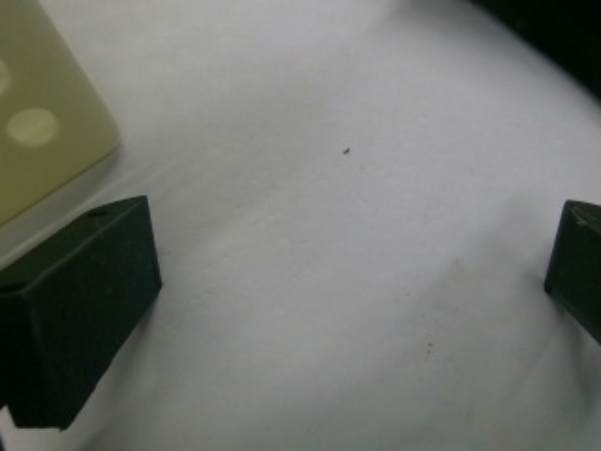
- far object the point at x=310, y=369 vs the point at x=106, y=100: The point at x=106, y=100.
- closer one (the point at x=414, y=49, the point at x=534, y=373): The point at x=534, y=373.
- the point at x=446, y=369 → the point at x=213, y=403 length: 0.05 m.
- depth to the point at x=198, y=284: 0.10 m.
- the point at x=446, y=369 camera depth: 0.09 m.
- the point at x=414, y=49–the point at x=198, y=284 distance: 0.09 m.
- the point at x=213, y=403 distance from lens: 0.09 m.
